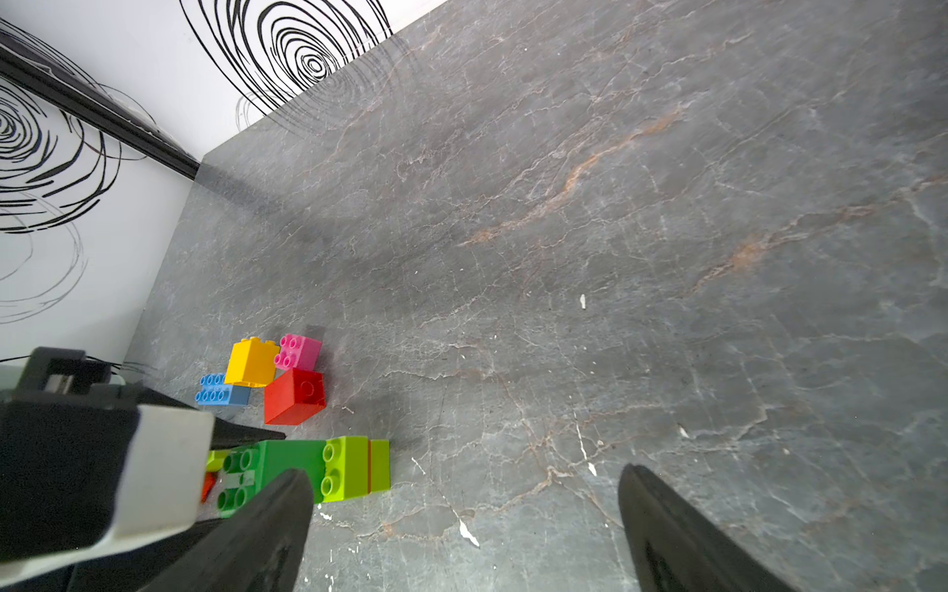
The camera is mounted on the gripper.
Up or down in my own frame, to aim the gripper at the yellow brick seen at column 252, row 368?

Down.

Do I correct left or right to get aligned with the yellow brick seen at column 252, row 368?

Left.

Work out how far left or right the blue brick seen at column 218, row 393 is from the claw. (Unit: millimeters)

Left by 261 millimeters.

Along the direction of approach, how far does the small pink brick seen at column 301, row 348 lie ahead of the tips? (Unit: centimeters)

About 19.1 centimeters.

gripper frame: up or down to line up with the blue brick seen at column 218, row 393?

Down.

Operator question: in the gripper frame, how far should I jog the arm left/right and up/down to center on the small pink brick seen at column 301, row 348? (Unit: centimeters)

Left by 15.3 centimeters, then down by 9.1 centimeters.

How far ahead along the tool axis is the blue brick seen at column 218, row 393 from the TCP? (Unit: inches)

About 8.0 inches.

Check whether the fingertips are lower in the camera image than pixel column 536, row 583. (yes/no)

No.

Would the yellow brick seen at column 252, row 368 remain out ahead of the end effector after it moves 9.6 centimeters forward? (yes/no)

Yes.

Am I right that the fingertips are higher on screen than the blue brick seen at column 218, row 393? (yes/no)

No.

